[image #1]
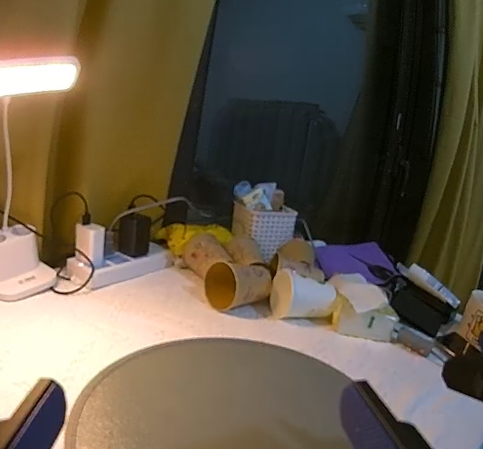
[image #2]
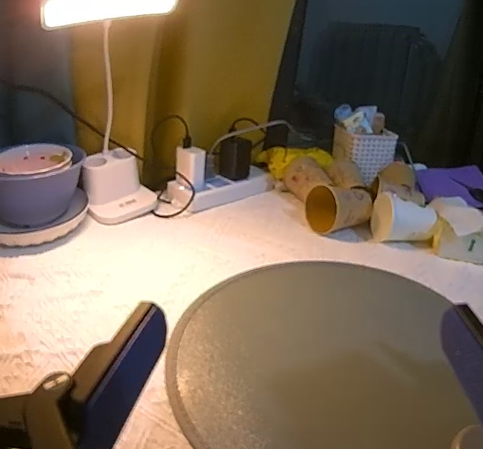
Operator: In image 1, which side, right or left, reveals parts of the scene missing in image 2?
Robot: right
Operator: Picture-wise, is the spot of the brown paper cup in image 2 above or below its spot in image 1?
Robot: above
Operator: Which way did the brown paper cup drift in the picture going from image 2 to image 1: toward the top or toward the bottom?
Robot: toward the bottom
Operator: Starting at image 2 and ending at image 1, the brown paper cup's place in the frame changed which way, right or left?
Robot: left
